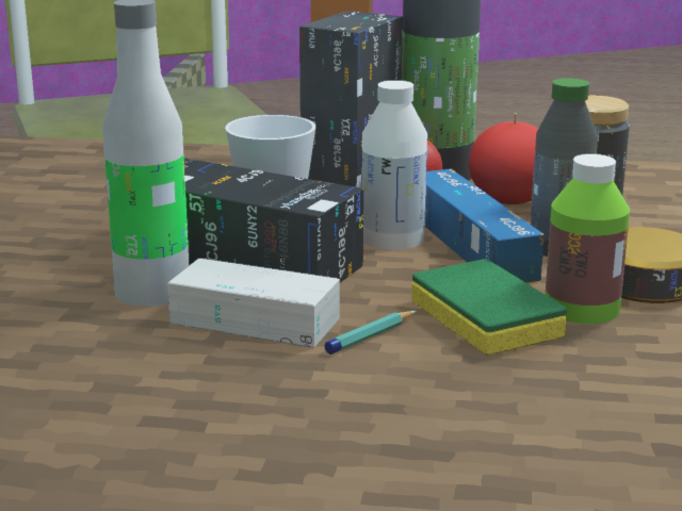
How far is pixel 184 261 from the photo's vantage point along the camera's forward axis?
925 millimetres

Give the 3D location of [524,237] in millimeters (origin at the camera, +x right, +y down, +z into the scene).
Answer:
(147, -14, 946)

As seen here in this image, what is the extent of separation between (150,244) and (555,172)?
34.2cm

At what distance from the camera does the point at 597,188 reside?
0.864 metres

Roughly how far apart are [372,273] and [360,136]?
0.194 meters

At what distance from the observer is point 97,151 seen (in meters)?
1.301

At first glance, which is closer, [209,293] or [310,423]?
[310,423]

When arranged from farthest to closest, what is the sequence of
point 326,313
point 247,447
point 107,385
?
point 326,313
point 107,385
point 247,447

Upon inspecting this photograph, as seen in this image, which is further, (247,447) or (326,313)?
(326,313)

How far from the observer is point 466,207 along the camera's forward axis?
101.0 centimetres

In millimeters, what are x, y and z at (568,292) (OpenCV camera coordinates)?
(170, 28, 886)

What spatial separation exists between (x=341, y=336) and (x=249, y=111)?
137.1 centimetres

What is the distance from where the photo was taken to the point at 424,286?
902 mm

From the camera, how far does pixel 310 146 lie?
42.65 inches

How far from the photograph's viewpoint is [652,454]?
71.9cm

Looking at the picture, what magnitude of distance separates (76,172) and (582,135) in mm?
540

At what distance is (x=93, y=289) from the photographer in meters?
0.948

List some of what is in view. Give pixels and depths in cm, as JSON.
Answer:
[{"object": "box", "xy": [481, 226], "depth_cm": 96.7}, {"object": "can", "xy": [661, 266], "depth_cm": 91.1}, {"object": "bottle", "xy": [394, 170], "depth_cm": 100.2}]
